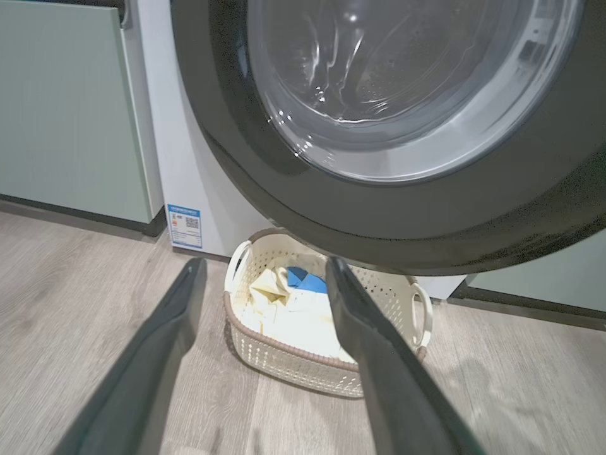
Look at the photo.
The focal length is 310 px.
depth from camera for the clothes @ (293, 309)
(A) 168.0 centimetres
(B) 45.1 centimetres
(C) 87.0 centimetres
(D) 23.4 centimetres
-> (B)
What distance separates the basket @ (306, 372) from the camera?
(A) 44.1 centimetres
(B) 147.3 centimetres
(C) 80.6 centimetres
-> (A)
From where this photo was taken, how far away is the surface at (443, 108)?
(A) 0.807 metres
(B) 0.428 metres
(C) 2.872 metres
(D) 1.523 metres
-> (B)
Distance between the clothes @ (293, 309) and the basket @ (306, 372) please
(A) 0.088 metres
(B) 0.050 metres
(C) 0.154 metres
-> (A)
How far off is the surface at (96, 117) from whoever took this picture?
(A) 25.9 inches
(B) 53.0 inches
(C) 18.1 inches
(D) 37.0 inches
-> (C)
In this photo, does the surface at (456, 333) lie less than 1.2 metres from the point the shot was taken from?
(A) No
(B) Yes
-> (B)
